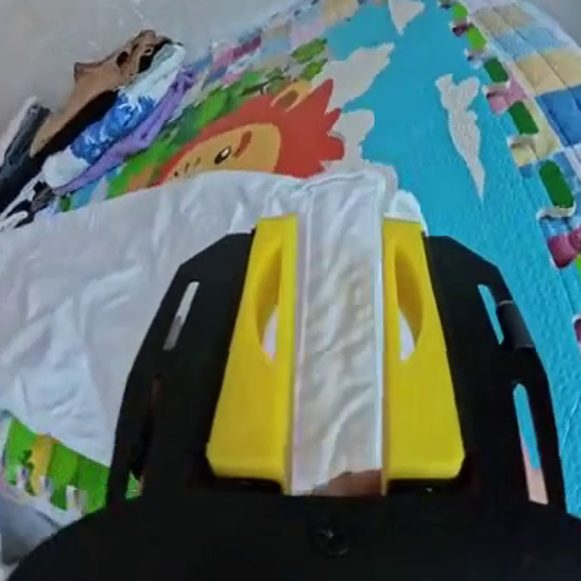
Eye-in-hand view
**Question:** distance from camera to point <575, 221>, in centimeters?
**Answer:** 32.4

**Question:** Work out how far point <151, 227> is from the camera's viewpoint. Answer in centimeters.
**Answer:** 66.2

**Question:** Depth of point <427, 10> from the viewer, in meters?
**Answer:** 0.636

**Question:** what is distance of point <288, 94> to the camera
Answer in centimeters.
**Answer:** 74.4

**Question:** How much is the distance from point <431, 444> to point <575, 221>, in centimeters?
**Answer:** 36.9

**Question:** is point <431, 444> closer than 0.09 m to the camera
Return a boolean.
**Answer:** True

